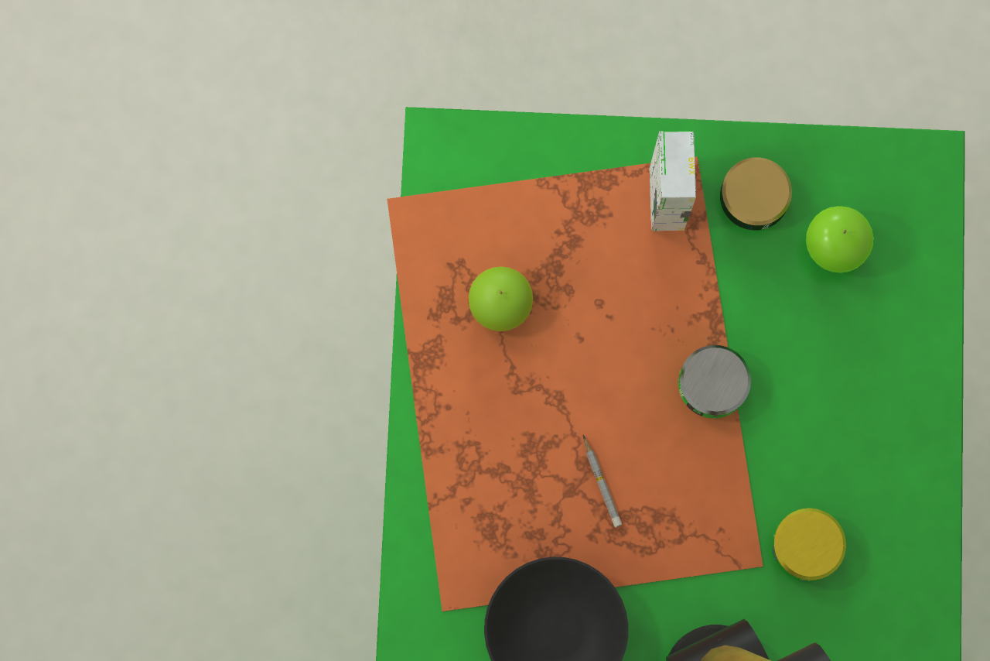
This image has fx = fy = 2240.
Query: Compute the depth of the box seen at (672,180) in camera coordinates.
Result: ~2.58 m
Query: the spot at pixel (672,109) or the pencil seen at (602,484) nearer to camera
Result: the pencil seen at (602,484)
Query: Compute the depth of the spot at pixel (755,188) in camera coordinates.
Result: ~2.72 m
Query: Give the 3D distance separating the can seen at (756,193) and the spot at pixel (518,292).
Result: ~0.32 m
